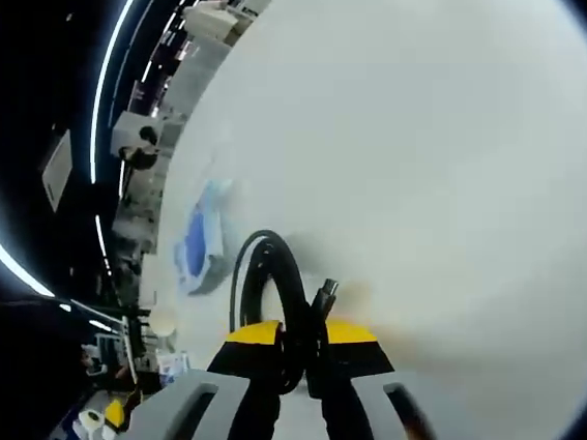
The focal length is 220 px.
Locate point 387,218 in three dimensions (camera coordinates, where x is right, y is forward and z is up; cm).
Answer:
(4.9, 10.6, 0.1)

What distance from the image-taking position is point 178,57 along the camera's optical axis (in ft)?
6.949

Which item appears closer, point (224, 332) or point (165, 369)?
point (224, 332)

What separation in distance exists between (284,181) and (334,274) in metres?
0.091

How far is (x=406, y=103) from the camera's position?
10.4 cm

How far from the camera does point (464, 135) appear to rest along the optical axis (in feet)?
0.252

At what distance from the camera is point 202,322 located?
0.926 ft

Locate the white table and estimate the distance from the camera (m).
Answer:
(449, 166), 0.083 m

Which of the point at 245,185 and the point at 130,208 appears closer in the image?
the point at 245,185

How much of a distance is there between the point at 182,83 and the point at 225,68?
1.632ft

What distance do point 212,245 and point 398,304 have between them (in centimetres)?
17.3

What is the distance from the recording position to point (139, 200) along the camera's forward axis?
4253 millimetres

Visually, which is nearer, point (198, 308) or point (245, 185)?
point (245, 185)

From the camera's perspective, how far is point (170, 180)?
86.0cm

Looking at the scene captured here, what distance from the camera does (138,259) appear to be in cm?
453.4

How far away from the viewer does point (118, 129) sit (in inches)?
132.37

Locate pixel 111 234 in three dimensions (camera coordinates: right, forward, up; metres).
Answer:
(-4.567, 4.075, -0.347)

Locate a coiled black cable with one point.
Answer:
(268, 291)

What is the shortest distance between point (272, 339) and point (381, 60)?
18.7cm
